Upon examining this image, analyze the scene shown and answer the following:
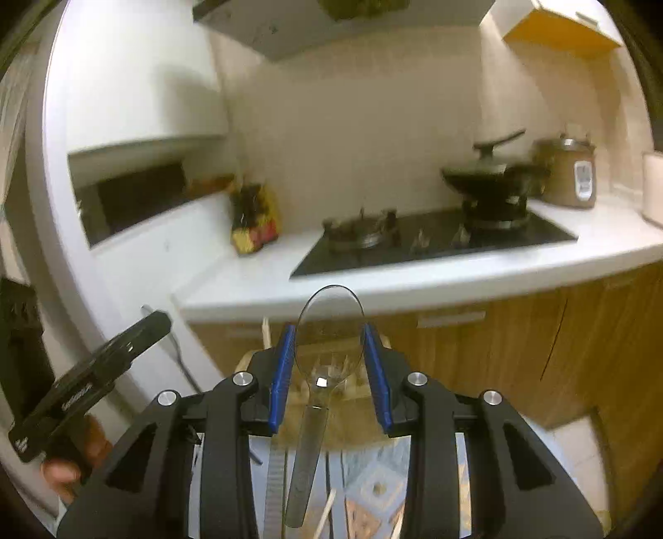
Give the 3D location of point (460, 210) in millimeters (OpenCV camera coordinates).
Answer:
(442, -206, 770)

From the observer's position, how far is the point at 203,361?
2.256ft

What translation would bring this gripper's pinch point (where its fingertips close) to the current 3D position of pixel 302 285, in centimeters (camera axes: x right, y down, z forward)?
(-6.4, -0.3, 42.9)

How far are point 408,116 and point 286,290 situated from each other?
2.514 feet

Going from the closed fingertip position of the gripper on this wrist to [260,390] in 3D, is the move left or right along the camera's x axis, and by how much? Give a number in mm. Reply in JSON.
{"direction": "left", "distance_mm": 24}

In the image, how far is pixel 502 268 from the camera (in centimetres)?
40.2

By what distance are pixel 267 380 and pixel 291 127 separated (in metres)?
1.035

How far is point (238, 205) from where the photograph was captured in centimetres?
86.5

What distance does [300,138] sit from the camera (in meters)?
0.916

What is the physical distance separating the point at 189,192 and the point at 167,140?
285 millimetres

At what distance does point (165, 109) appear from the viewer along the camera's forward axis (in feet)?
1.924

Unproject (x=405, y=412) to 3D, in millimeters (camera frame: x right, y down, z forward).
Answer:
(22, 42, 66)

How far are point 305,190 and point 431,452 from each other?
1.042 meters

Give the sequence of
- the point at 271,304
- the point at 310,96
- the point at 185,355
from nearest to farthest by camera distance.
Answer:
the point at 271,304 < the point at 185,355 < the point at 310,96

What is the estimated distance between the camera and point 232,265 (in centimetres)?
85.4

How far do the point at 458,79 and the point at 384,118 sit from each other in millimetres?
356

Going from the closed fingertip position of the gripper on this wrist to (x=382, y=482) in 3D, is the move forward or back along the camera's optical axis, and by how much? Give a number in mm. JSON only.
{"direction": "forward", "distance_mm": 105}

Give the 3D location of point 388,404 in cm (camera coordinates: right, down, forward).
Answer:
(1.8, 4.1, 7.0)

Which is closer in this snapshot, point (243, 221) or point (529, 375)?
point (529, 375)

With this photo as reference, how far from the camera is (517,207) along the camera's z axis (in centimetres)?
56.6

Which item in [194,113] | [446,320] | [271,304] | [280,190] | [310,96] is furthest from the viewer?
[280,190]

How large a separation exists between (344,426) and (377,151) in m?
0.903

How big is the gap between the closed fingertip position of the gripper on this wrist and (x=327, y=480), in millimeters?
274

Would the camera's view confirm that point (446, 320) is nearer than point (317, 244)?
Yes

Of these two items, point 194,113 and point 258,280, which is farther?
point 194,113

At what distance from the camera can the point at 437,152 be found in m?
0.829

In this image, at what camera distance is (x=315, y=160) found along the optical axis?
0.947 m
